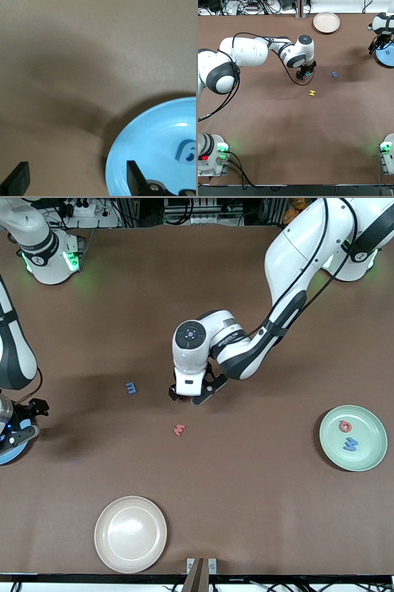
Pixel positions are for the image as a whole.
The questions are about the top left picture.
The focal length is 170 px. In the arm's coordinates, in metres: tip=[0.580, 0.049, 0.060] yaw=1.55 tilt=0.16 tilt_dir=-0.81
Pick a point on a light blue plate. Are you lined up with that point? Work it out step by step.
Light blue plate: at (152, 140)
Going straight down, the gripper lands at: (85, 136)
Offset right in the picture ≈ 0.087 m
Offset up in the picture ≈ -0.001 m
Picture right, in the arm's axes = (cos(yaw), sin(yaw)) = (cos(1.55), sin(1.55)) = (0.021, 1.000)
Picture up, in the arm's axes = (-sin(yaw), cos(yaw)) = (-1.000, 0.021)
Move = offset right × picture right + offset up × picture up = 0.087 × (0.021, 1.000) + (-0.001) × (-1.000, 0.021) = (0.003, 0.087) m
Goal = tip + move = (0.580, 0.049) + (0.003, 0.087) = (0.583, 0.136) m
Distance to move = √(0.003² + 0.087²) = 0.087 m
Lined up (within 0.02 m)? 0.087 ≥ 0.02, so no
